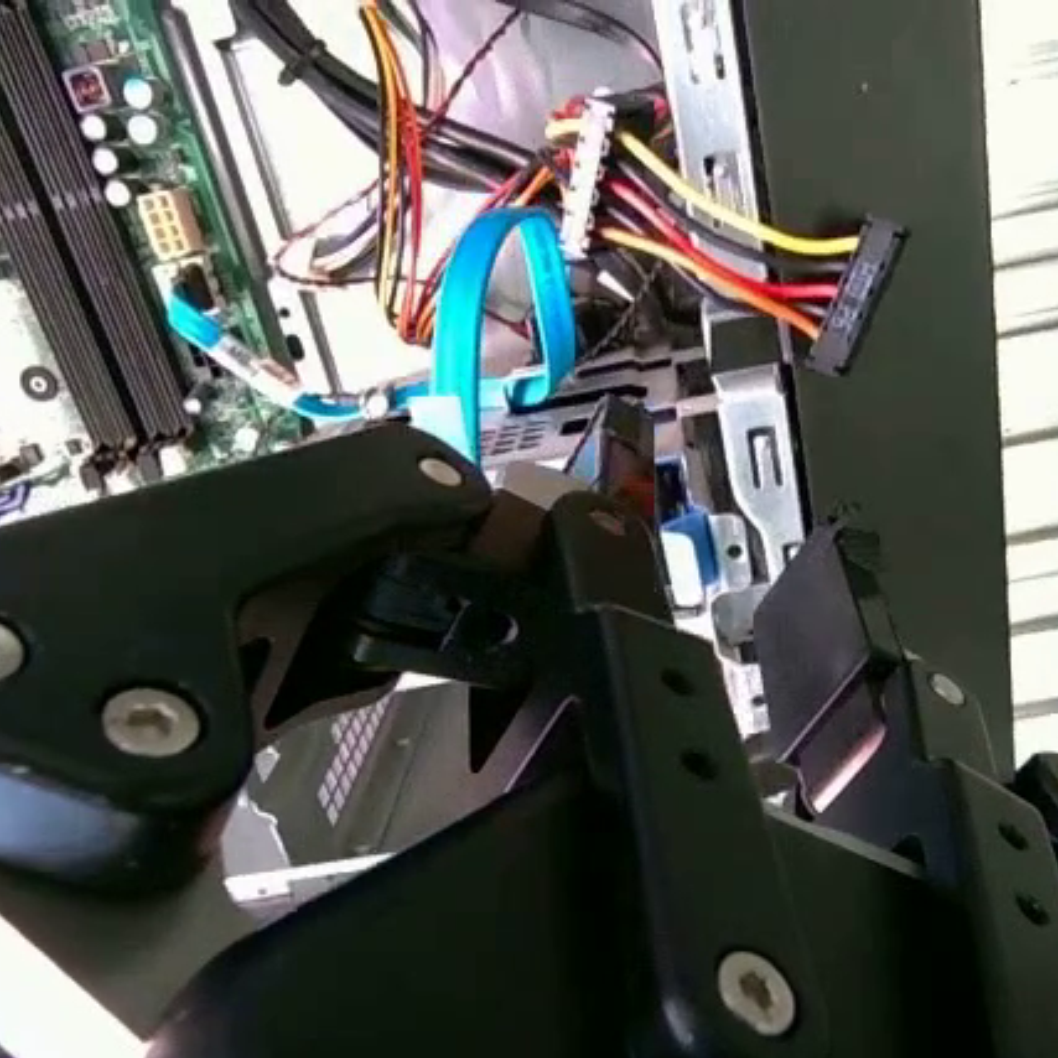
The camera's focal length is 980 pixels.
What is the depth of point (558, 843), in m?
0.08
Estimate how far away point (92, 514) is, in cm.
7.8
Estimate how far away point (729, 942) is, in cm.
6.7
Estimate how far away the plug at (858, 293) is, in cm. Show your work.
Real span ~ 2.4 cm
Opposite edges: (826, 372), (889, 221)
Span in pixels = sqrt((889 - 826)**2 + (372 - 221)**2) = 164 px
Depth = focal length * real span / span in pixels = 980 * 2.4 / 164 = 14.3 cm
